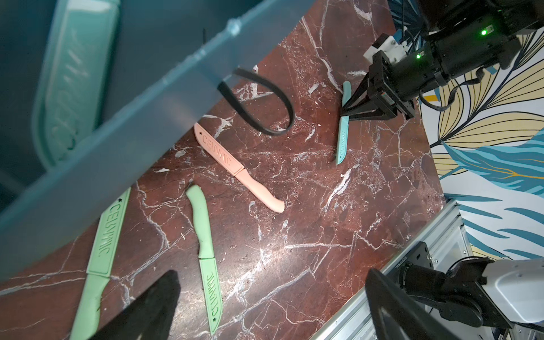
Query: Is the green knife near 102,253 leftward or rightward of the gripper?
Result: left
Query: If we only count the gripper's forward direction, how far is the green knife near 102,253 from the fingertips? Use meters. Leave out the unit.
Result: 0.075
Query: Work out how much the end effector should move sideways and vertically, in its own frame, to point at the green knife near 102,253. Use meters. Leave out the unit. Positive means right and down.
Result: -0.173, 0.072
